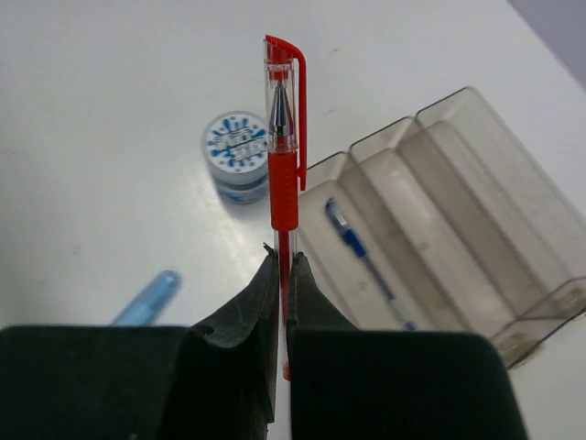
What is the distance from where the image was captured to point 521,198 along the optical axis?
381mm

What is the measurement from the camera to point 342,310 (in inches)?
13.33

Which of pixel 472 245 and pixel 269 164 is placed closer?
pixel 269 164

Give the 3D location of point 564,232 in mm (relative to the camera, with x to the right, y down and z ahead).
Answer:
(262, 15, 353)

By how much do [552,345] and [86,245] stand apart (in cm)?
46.7

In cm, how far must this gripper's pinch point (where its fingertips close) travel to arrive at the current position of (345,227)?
22.0

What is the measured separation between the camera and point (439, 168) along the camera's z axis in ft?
1.248

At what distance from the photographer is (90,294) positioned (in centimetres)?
32.8

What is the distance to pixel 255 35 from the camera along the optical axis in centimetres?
43.2

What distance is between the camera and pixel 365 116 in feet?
1.350

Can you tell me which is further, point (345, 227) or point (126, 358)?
point (345, 227)

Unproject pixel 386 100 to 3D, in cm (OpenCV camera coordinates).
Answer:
(10.1, -13.7, 42.1)

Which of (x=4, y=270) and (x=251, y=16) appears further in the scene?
(x=251, y=16)

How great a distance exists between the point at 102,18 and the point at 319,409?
521 millimetres

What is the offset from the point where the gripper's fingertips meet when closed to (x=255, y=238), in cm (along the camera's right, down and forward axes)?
(-3.9, 0.2, 20.9)

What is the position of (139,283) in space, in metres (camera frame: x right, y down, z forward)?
(-0.151, 0.062, 0.335)

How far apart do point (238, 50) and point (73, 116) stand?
19.6 centimetres

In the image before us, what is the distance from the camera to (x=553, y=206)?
1.151 ft

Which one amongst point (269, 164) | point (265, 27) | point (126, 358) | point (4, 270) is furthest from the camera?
point (265, 27)

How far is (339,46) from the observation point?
1.440ft

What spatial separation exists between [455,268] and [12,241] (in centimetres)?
43.3

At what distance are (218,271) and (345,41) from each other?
316mm

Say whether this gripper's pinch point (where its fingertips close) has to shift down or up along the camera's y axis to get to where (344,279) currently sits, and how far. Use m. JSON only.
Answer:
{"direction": "down", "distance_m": 0.041}

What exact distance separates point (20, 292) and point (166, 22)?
0.332 m

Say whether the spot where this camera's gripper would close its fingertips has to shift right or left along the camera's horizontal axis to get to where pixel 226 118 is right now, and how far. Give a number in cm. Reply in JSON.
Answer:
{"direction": "left", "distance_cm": 6.0}

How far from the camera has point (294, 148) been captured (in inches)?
4.85

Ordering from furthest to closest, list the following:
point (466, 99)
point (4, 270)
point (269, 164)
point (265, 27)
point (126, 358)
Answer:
point (265, 27), point (466, 99), point (4, 270), point (269, 164), point (126, 358)
